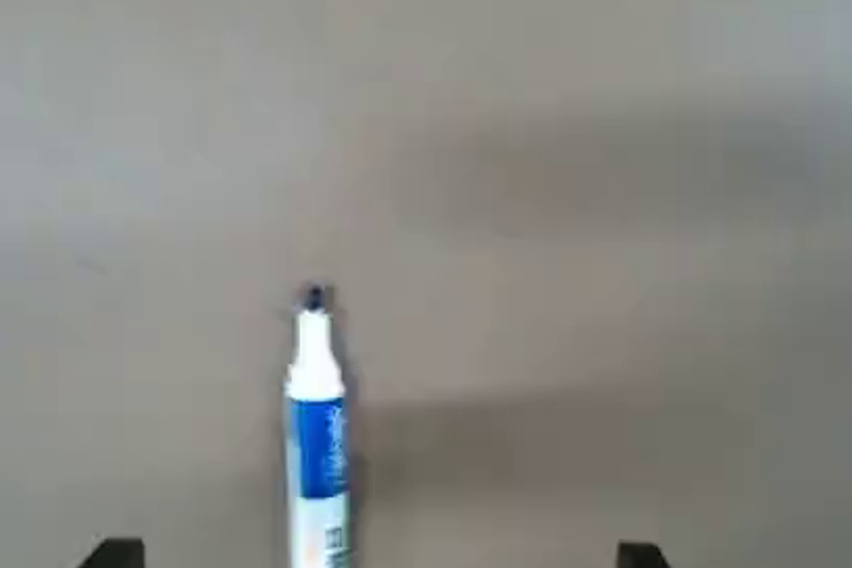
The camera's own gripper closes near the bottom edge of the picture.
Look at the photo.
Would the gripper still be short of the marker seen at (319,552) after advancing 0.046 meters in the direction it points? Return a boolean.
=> True
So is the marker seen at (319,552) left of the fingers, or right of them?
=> Looks like left.
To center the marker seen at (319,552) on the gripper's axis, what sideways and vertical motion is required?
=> The gripper should go 0.025 meters left and 0.035 meters down.
